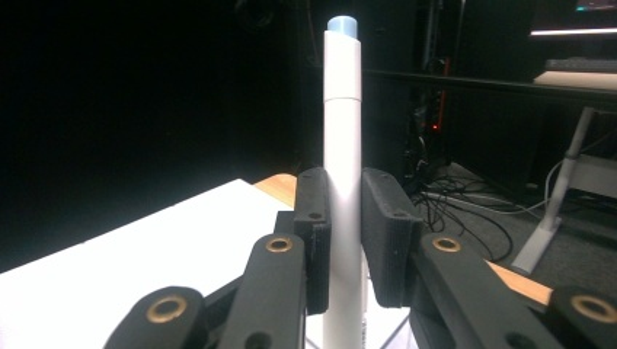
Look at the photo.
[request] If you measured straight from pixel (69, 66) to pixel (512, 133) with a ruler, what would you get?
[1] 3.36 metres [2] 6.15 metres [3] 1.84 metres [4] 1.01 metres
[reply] 3
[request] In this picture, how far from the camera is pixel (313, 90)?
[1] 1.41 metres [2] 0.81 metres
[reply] 1
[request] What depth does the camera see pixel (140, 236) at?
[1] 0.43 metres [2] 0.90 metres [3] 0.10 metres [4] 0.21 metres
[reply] 1
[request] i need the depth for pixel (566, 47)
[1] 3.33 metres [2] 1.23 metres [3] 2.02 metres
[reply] 2
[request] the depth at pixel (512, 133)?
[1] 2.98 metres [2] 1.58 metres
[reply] 2
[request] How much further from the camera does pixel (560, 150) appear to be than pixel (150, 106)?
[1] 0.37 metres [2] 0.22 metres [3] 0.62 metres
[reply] 1
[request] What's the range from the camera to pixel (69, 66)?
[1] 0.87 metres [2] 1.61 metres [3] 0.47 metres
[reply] 1
